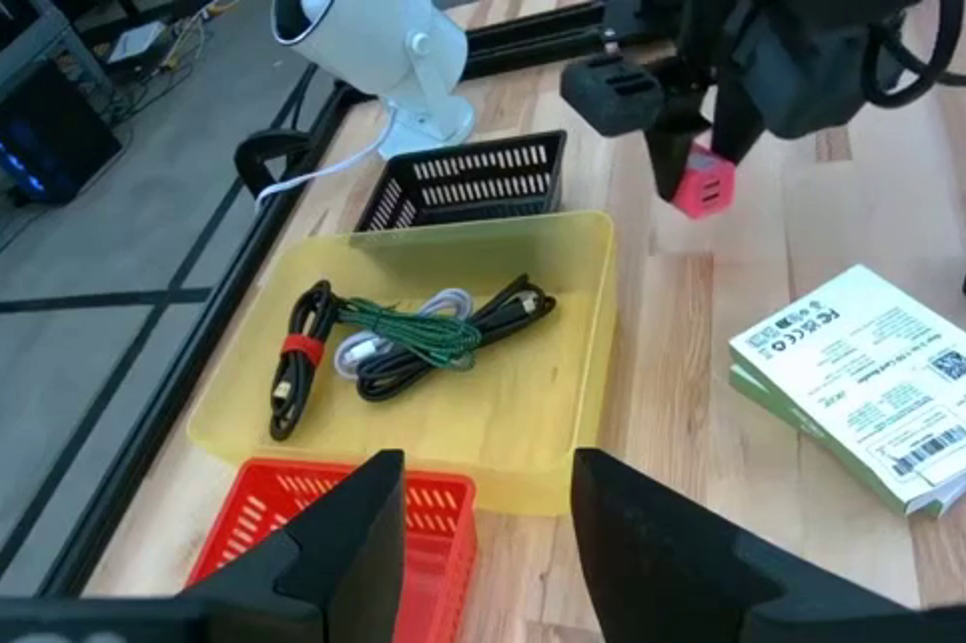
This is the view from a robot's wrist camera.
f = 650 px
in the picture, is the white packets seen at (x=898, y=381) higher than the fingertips Yes.
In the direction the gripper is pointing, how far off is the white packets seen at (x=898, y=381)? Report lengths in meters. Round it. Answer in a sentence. Only counting the approach direction, the white packets seen at (x=898, y=381) is forward of the fingertip plane by 0.19 meters.
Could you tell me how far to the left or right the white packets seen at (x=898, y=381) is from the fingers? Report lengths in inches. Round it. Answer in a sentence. The left/right gap between the gripper fingers and the white packets seen at (x=898, y=381) measures 8 inches to the right.
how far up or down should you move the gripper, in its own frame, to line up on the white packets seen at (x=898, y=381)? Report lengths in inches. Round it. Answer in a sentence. The TCP, moving up or down in gripper coordinates to center on the white packets seen at (x=898, y=381), needs to go 2 inches down.
